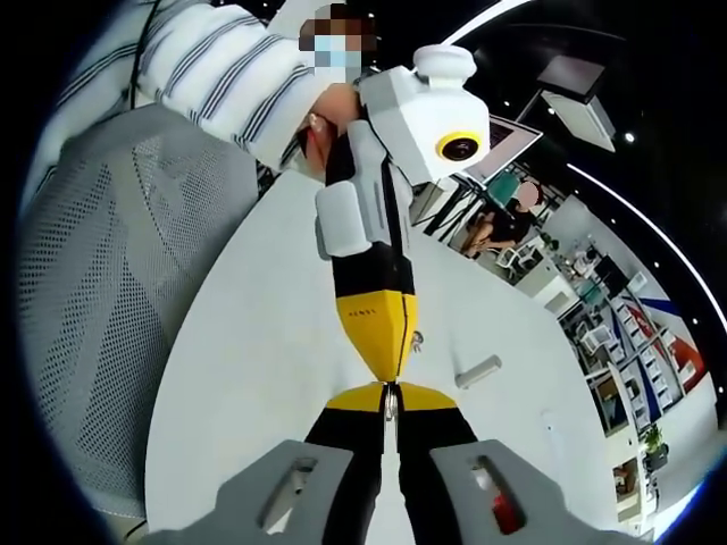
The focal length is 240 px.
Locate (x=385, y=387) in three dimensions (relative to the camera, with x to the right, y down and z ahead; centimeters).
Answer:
(0.3, 5.1, 10.4)

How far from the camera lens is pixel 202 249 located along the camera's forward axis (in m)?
0.231

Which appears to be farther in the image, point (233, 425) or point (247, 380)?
point (247, 380)

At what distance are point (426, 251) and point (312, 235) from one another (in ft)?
0.865

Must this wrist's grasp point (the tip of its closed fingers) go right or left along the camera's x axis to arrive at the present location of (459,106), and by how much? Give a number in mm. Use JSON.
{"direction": "right", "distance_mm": 37}

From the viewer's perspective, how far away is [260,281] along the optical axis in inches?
9.39

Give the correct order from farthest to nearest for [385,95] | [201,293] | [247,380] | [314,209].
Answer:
1. [314,209]
2. [201,293]
3. [247,380]
4. [385,95]

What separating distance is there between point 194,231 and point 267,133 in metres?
0.180

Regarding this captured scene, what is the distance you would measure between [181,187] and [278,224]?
155 millimetres

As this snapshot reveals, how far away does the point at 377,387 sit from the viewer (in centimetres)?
10.3

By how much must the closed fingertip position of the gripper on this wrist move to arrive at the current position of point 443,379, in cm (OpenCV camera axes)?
(7.9, 6.8, 15.7)

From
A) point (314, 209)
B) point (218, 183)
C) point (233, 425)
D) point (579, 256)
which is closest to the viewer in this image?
point (233, 425)

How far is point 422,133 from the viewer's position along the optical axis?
0.108m

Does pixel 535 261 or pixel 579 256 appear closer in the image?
pixel 535 261

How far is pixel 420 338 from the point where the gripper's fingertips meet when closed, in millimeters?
97

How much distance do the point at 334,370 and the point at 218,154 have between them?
281mm

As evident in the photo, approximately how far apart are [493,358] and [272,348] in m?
0.247

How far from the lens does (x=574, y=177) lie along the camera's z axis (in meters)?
3.761

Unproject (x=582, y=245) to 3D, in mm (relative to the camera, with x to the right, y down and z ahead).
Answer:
(4482, -724, 3884)

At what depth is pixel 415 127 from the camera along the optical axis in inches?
4.10

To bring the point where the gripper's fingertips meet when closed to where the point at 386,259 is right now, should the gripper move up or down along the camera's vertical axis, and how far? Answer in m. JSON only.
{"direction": "up", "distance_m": 0.070}

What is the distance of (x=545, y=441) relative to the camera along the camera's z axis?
0.950ft

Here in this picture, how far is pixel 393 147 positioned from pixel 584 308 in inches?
199.81

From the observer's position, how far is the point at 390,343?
10.4 cm

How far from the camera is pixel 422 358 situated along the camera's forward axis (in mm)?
290

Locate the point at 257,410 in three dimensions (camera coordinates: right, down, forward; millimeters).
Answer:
(-96, 104, 151)

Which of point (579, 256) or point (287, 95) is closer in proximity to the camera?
point (287, 95)
